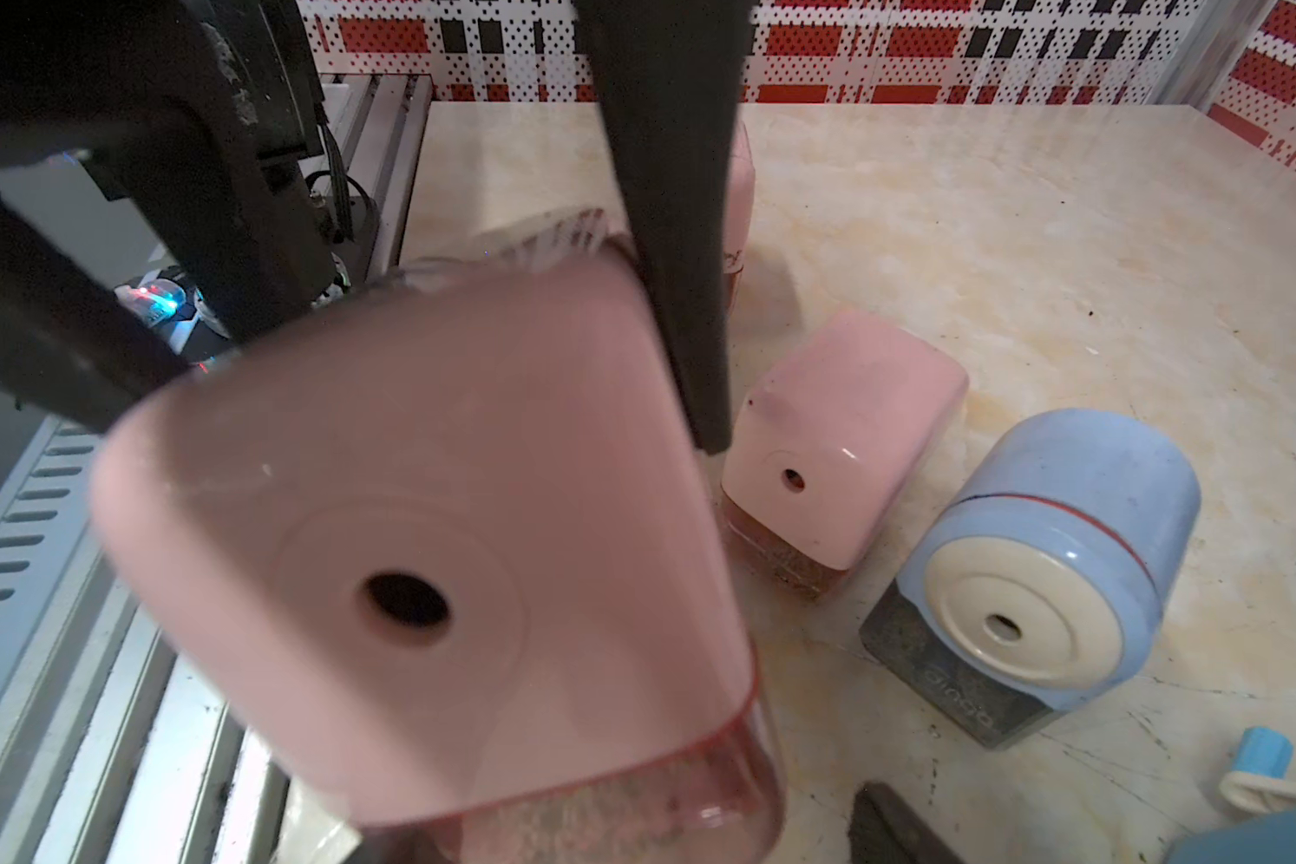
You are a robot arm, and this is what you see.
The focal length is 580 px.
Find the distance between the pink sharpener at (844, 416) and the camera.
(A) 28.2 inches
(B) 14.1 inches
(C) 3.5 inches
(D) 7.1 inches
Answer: D
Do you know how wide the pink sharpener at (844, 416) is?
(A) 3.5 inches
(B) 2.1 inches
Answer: B
